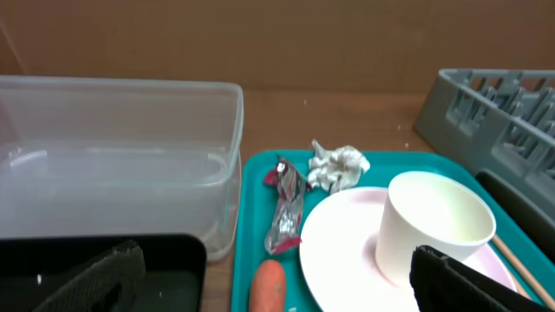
(1) Moving forward 0.03 metres along where it's aimed, does the hand stay short of the carrot? (Y/N)
Solution: Y.
(2) How far sideways, vertically and forward or back is the plate seen at (349, 287) from the tool tip, in meters?
Solution: right 0.064, down 0.142, forward 0.103
(3) For alignment with the chopstick seen at (519, 267), would you move the gripper left or right?
Solution: right
(4) Sighting down the gripper, is the snack wrapper seen at (284, 178) within 0.042 metres of that line? (Y/N)
Solution: N.
(5) I need to line up with the carrot. How far sideways, in meters?
Solution: left 0.007
(6) What is the fingertip distance to the tray seen at (390, 163), in meters? Leave out the unit.
Solution: 0.353
(7) The chopstick seen at (519, 267): does the gripper go up or down in its camera picture to point straight at it?
Solution: down
(8) How far past the fingertips, in the pointing direction, is the snack wrapper seen at (284, 178), in meters? Leave out the unit.
Solution: 0.188
